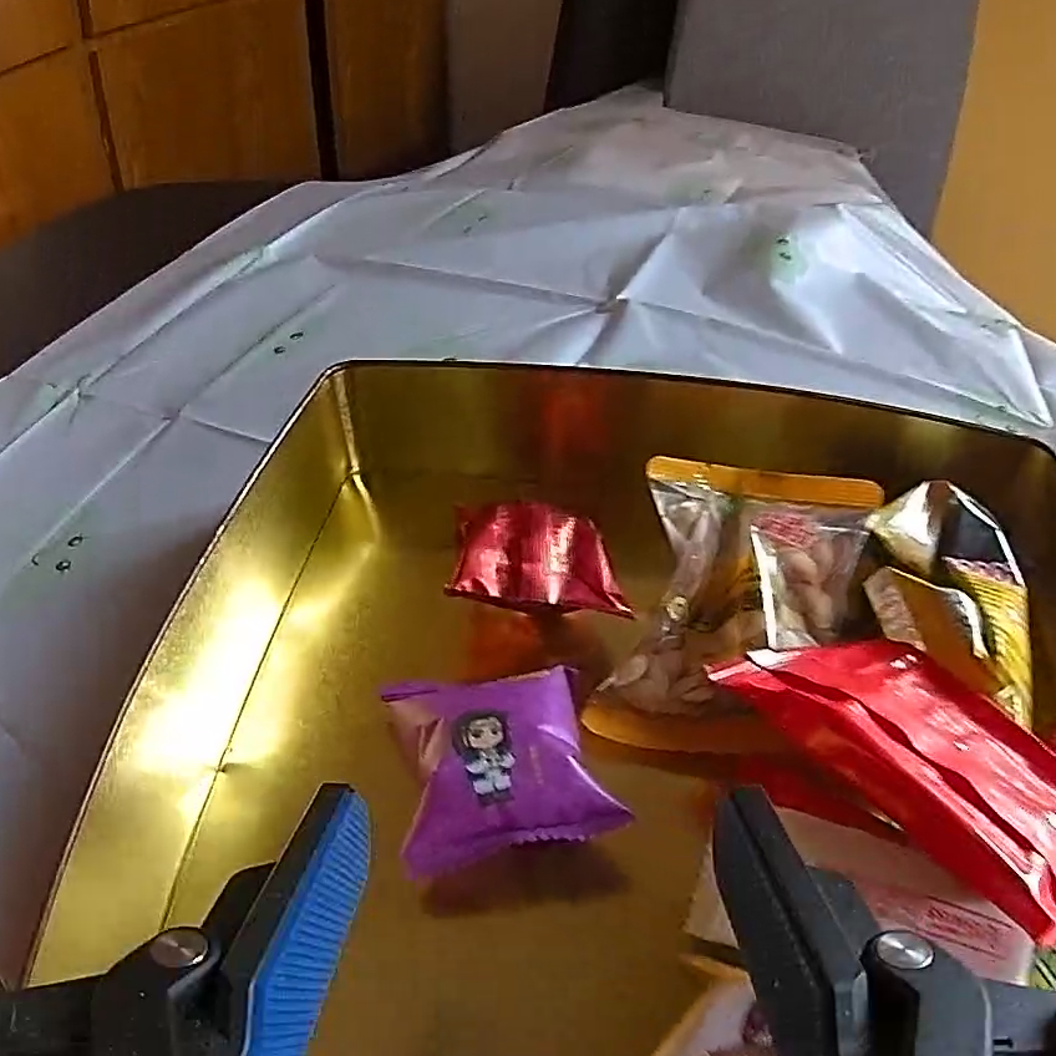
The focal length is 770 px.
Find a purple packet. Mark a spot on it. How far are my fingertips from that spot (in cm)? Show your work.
Where the fingertips would meet: pixel (537, 793), depth ≈ 13.1 cm
Purple packet: pixel (497, 756), depth ≈ 18.3 cm
Ahead = object depth − fingertip depth = 18.3 − 13.1 = 5.2 cm
Right of the fingertips ≈ -1.0 cm
Down from the fingertips ≈ 0.5 cm
Distance = √(ahead² + right² + down²) = √(5.2² + (-1.0)² + 0.5²) = 5.3 cm
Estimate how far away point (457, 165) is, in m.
0.607
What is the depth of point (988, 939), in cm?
13.5
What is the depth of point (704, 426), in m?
0.263
